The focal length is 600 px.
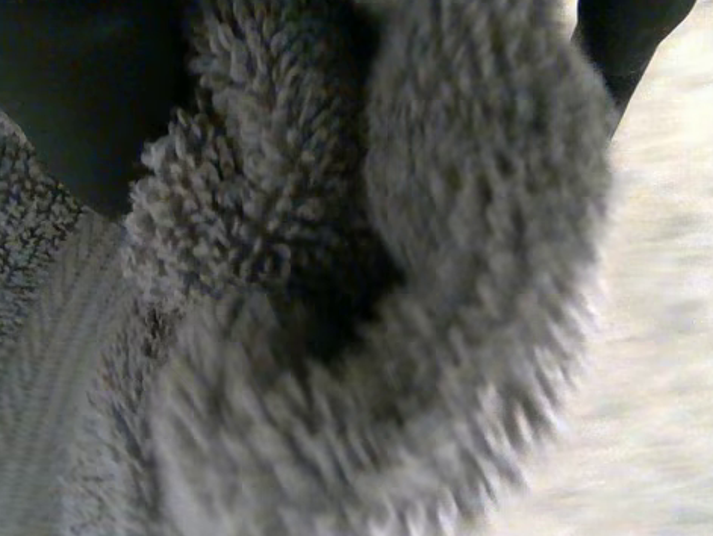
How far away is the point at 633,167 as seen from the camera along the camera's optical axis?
23.20 inches

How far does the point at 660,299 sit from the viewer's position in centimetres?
55.2

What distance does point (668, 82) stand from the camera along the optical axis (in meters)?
0.60

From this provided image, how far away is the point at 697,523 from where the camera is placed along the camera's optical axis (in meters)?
0.50

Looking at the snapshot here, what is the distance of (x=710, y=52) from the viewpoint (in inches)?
23.65

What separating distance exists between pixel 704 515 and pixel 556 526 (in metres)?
0.12

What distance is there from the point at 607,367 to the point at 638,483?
10.1 centimetres

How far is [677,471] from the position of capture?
20.23 inches

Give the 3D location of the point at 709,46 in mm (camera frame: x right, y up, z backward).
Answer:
(352, 222, -603)

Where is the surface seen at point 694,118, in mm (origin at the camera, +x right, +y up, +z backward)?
(328, 145, -588)

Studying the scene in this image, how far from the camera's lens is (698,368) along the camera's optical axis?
53.1cm

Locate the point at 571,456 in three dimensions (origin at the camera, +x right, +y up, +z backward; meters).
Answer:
(0.191, -0.167, -0.536)

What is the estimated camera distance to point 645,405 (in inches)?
20.98

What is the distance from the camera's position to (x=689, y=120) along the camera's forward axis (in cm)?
58.8
